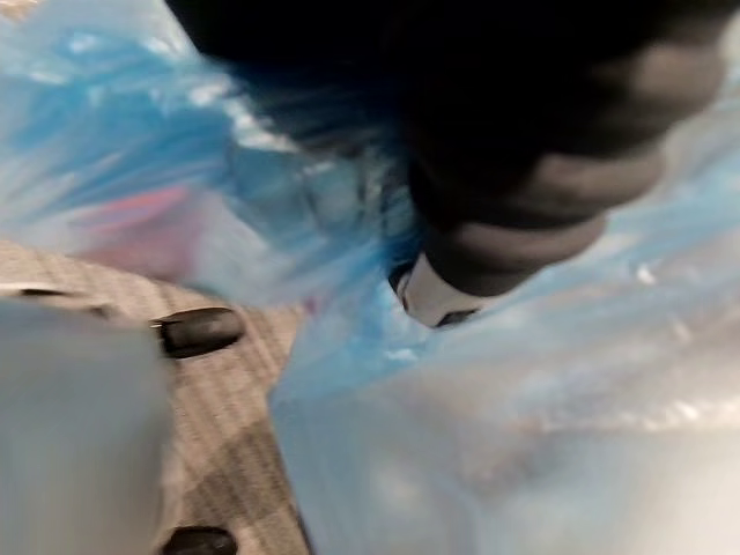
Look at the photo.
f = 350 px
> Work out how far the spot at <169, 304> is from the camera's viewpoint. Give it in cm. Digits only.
53.4
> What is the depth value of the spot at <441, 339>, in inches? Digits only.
6.4
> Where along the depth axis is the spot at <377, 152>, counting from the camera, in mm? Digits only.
71
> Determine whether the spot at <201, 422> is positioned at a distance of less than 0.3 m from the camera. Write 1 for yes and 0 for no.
0
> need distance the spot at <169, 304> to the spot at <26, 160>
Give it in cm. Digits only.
53.3
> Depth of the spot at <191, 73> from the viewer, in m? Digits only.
0.056
